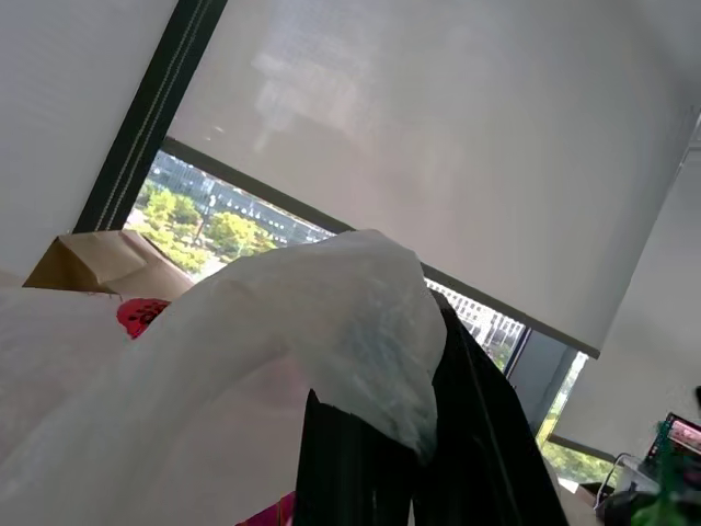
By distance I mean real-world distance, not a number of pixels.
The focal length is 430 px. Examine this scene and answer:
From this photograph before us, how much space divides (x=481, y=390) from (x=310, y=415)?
2.5 centimetres

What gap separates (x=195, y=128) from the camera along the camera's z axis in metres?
0.810

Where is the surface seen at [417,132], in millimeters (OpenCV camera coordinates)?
(153, -306, 994)

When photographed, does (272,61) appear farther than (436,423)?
Yes

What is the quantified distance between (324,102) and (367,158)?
152mm

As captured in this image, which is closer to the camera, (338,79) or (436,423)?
(436,423)

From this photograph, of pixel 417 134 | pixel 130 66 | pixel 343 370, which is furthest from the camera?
pixel 417 134

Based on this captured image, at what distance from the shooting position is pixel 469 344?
6.8 cm

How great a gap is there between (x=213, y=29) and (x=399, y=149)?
0.450m

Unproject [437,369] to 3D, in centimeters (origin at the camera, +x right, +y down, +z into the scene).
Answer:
(1.3, 1.7, 6.8)

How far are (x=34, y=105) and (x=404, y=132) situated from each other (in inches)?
27.33

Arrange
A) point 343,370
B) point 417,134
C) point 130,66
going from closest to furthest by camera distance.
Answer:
point 343,370, point 130,66, point 417,134

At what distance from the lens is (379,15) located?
894 millimetres

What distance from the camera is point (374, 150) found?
96.4cm

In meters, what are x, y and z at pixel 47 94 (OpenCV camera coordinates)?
(-0.471, -0.264, 0.658)

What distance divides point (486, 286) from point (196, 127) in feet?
2.748

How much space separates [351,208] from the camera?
97.8 centimetres

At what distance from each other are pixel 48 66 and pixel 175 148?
22.3cm

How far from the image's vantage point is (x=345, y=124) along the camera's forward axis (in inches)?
36.40

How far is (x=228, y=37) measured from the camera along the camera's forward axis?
790mm

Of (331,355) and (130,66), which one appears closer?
(331,355)

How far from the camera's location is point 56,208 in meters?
0.713

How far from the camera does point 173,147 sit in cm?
80.4
